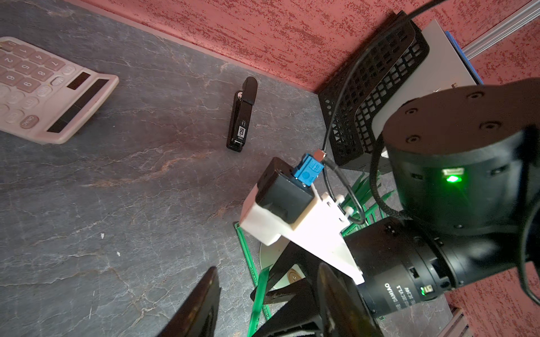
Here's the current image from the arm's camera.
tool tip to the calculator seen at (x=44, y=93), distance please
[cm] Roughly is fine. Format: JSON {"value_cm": 34}
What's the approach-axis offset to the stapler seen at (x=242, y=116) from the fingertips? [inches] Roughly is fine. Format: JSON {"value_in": 12}
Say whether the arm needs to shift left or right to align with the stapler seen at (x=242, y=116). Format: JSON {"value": "left"}
